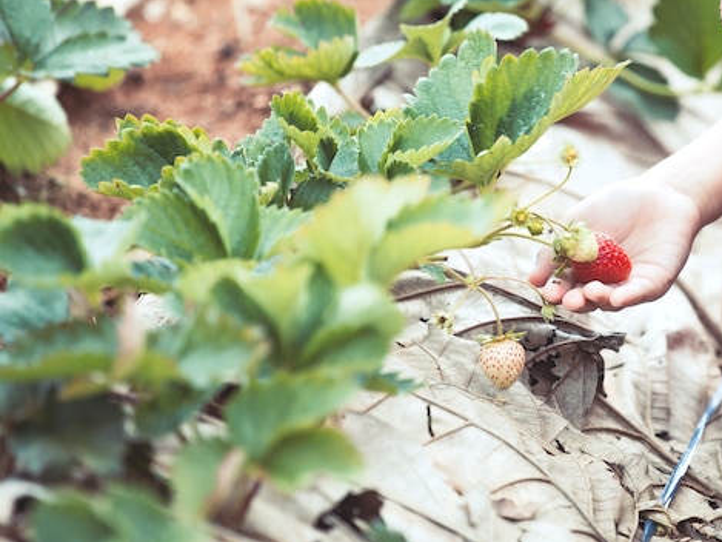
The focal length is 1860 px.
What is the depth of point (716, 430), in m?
1.19
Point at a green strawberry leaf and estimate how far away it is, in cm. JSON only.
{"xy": [391, 228], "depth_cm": 83.1}
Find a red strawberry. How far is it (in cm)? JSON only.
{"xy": [604, 264], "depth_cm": 101.5}
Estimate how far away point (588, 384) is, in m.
1.07
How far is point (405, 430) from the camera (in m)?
0.94
